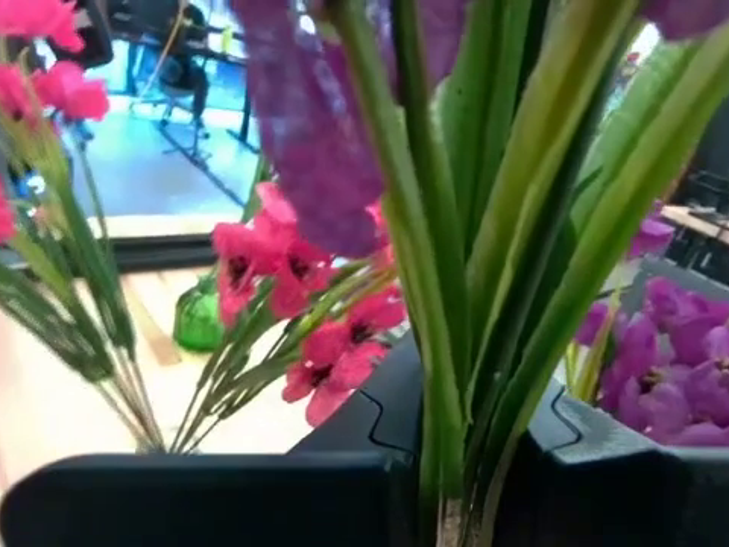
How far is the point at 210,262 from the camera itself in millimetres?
752

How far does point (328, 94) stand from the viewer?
60mm

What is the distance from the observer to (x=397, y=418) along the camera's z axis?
0.217ft

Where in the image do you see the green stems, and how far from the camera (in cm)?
(438, 304), 6.4 cm

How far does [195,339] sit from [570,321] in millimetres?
548

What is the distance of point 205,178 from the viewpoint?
12.136 feet

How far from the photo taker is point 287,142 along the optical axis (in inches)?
2.56

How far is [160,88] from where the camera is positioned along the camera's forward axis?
13.322 feet

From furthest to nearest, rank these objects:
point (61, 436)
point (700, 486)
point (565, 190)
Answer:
point (61, 436) > point (565, 190) > point (700, 486)

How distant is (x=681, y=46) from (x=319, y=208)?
0.05 meters

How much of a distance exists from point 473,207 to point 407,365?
0.03 metres

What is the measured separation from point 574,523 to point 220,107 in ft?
15.35

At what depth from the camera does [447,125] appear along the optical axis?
0.06m

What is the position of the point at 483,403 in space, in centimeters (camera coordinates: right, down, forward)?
(1.6, 1.8, 6.6)

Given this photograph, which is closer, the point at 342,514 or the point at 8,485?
the point at 342,514

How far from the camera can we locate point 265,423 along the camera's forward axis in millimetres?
493

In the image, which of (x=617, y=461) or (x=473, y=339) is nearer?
(x=617, y=461)

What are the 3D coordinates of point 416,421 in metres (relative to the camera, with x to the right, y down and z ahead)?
(0.007, 0.020, 0.066)
